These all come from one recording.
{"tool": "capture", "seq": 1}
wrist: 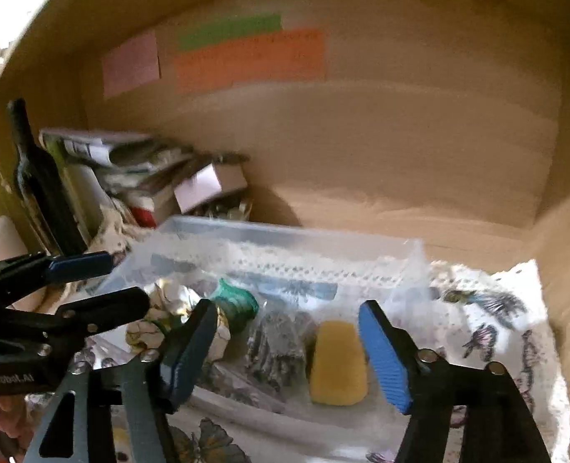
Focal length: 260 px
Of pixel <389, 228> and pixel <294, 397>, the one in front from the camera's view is pixel <294, 397>.
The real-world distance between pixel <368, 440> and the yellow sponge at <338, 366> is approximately 7.1cm.
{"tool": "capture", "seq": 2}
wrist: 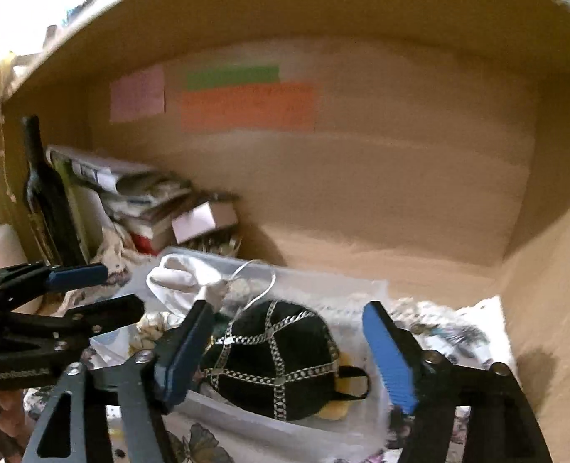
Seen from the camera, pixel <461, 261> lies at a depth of 34.7cm.
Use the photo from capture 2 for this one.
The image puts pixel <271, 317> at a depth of 21.9cm.
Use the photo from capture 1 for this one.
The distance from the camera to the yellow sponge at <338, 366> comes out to 17.0cm.
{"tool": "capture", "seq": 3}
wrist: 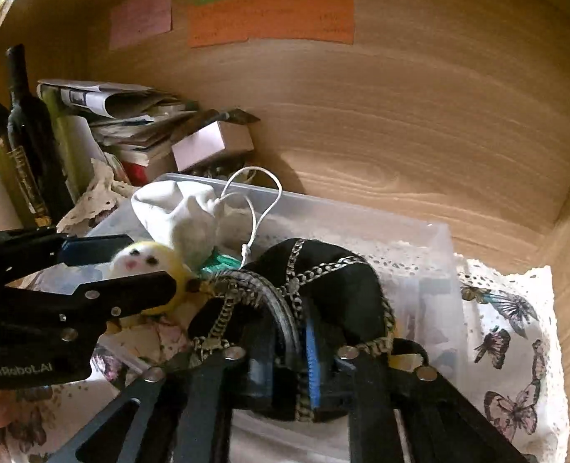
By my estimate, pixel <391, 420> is 4.7cm from the camera.
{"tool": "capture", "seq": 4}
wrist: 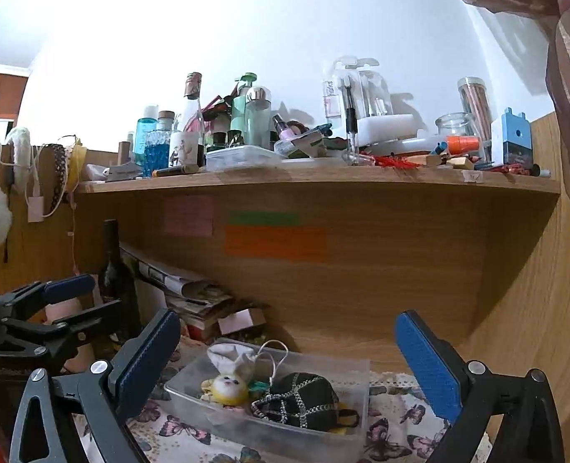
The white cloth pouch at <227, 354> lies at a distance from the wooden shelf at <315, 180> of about 29.6cm.
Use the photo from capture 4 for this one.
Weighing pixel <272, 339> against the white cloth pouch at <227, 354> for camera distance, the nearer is the white cloth pouch at <227, 354>.
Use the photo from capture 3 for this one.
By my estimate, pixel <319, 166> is 32.5cm from the camera.
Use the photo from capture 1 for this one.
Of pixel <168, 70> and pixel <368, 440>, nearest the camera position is pixel <368, 440>.
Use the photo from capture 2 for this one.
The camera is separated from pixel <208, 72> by 30.7cm.
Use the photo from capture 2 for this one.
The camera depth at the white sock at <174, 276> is 23.8cm.
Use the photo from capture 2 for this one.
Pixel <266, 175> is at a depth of 36.8cm.
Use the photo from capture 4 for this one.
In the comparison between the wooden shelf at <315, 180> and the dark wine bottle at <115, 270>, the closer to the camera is the wooden shelf.
